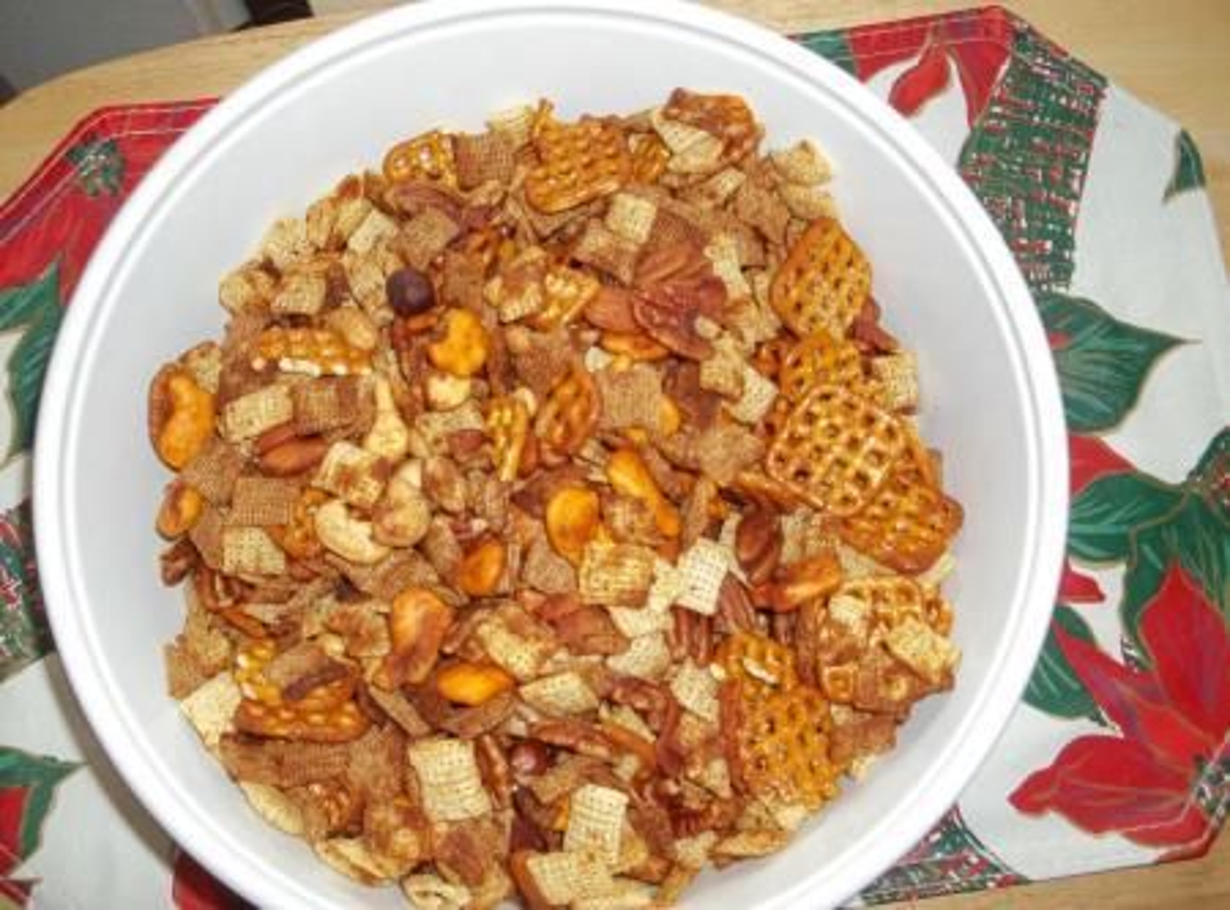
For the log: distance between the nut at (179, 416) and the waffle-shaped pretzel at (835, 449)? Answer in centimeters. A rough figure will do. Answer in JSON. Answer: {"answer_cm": 15}
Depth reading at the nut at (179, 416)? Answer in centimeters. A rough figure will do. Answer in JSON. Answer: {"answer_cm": 47}
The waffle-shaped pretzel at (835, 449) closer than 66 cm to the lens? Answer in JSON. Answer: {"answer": true}
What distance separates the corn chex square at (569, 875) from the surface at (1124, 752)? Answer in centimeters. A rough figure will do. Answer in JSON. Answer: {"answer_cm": 18}
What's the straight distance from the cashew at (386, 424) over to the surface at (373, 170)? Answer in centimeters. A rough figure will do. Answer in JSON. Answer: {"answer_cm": 8}
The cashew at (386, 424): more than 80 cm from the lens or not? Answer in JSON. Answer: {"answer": false}
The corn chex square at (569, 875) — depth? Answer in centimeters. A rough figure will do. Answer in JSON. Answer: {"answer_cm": 45}
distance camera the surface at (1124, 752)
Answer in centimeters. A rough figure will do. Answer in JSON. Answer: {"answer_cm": 54}
